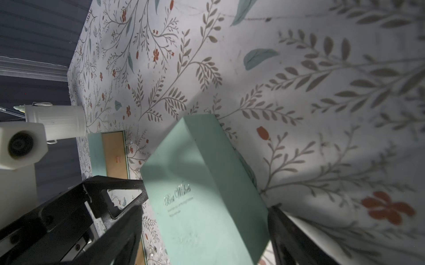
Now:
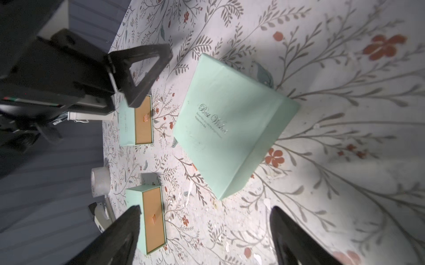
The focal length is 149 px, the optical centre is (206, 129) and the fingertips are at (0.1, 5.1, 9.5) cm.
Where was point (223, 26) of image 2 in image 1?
[198, 88]
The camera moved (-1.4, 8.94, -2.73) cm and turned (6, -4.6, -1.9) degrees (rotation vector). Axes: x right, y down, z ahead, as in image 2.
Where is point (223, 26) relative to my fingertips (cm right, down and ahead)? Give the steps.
In image 1: (198, 88)
Lens distortion: small
Without the rotation = (198, 88) rotated by (-6, 4.6, 1.9) degrees = (211, 104)
Disparity in y = 104 - 26 = 78 px
Pixels from centre = 104 - 129 = -25 px
Depth = (focal length * move down - pixels from centre * move ahead) / disparity = (149 * 8.94 - (-25) * (-2.73)) / 78 = (1332.06 - 68.25) / 78 = 1263.81 / 78 = 16.2 cm
Right of the camera ~ 1.9 cm
Down from the camera ~ -10.5 cm
From the fingertips = (right, down, depth) - fingertips = (1.9, -10.5, 16.2) - (0.1, 5.1, 9.5) = (1.8, -15.6, 6.7) cm
Between the fingers? no
